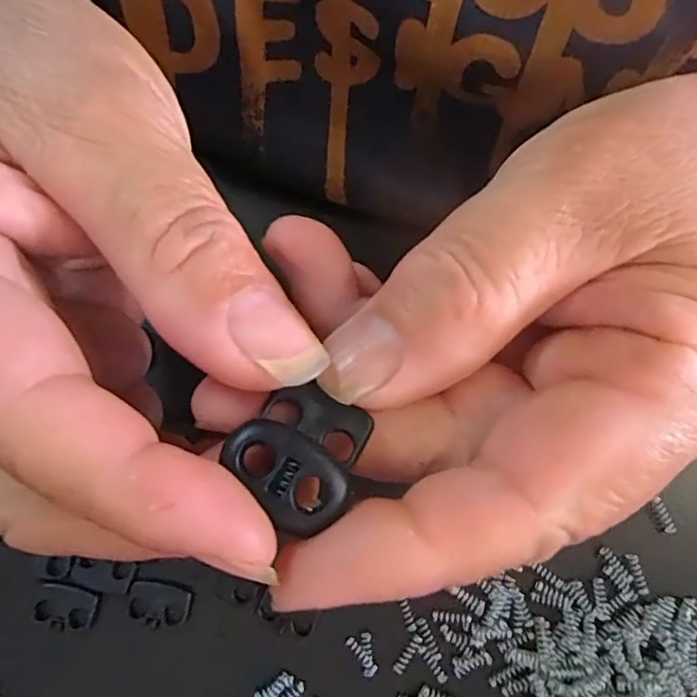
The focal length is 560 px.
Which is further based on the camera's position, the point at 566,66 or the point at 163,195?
the point at 566,66

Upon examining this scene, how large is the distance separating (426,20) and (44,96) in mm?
96

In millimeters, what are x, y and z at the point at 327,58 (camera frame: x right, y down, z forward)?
(-6, -85, 165)

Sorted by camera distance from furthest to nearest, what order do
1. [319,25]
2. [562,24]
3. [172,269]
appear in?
[319,25] → [562,24] → [172,269]

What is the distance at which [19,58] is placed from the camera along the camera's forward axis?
0.306 ft

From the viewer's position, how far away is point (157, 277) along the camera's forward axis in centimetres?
8.9

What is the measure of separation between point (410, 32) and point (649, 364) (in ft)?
0.36

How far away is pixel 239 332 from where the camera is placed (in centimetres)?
8.9

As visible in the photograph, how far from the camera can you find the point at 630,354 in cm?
8.6

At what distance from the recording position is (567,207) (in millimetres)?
96

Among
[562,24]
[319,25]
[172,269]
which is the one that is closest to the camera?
[172,269]

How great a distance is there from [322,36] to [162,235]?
0.333ft

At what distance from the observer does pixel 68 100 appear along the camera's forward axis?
92mm

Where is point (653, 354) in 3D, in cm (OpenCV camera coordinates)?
(4.6, 0.1, 8.5)

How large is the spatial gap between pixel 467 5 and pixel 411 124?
1.61 inches

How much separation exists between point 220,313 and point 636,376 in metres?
0.06

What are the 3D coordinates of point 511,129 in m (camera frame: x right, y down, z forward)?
(0.048, -0.065, 0.168)

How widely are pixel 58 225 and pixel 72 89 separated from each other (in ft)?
0.07

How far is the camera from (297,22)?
157 millimetres

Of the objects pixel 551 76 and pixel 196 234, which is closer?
pixel 196 234

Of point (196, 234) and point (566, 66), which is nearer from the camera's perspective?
point (196, 234)

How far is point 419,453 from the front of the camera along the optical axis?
0.10m

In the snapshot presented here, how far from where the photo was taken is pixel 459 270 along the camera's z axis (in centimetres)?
9.2
